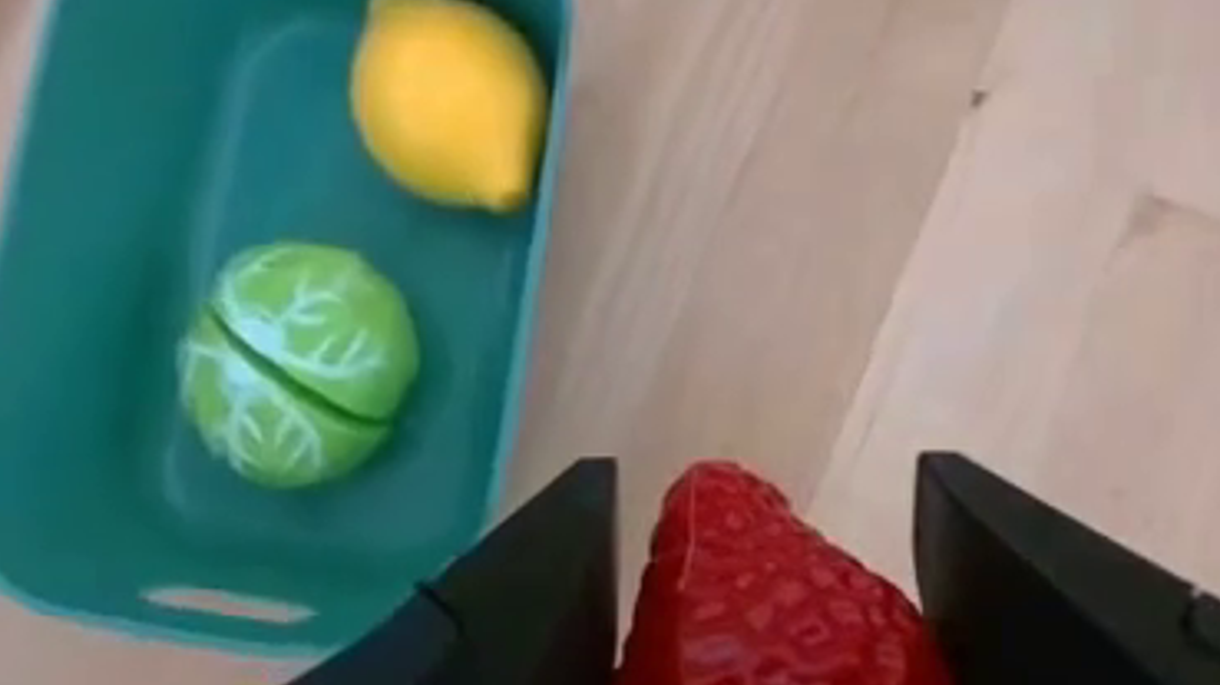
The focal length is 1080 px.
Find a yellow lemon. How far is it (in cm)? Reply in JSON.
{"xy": [454, 94], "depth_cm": 23.0}
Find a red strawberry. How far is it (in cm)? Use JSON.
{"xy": [765, 653], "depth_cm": 8.5}
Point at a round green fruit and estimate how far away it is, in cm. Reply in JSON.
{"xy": [299, 362], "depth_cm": 21.9}
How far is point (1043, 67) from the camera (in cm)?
27.0
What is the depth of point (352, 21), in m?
0.267
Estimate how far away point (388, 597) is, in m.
0.236
